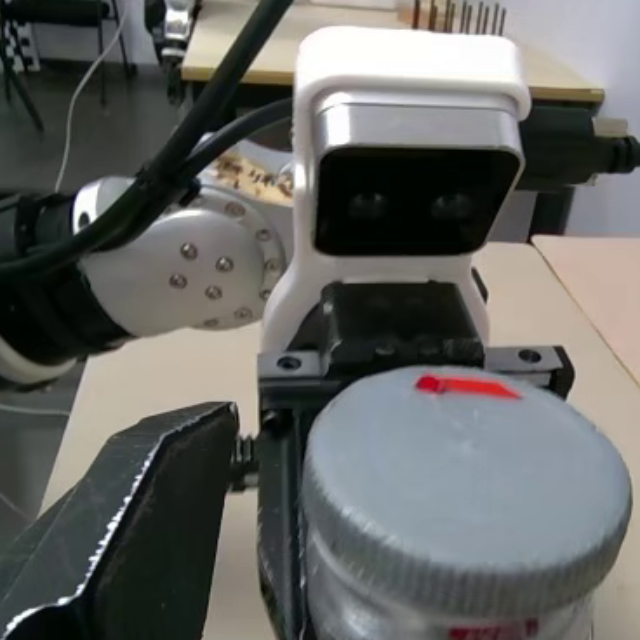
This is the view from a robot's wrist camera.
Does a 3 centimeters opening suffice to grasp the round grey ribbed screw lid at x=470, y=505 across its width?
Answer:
no
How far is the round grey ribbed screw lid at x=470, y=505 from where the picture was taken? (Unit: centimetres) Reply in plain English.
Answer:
The distance between the lens and the round grey ribbed screw lid at x=470, y=505 is 8.7 centimeters.
